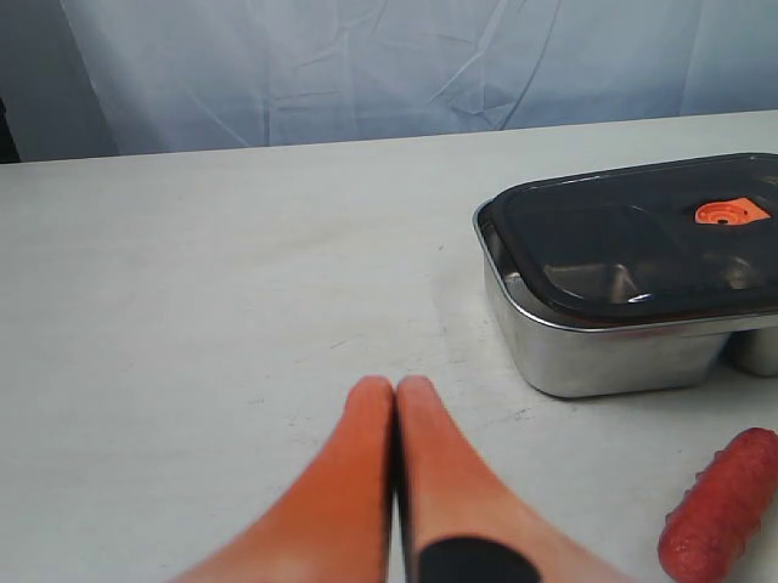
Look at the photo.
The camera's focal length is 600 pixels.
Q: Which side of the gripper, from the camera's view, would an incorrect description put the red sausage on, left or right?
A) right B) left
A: B
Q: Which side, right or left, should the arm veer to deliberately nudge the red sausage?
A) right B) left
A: A
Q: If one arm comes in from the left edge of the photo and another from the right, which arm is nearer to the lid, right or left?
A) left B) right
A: B
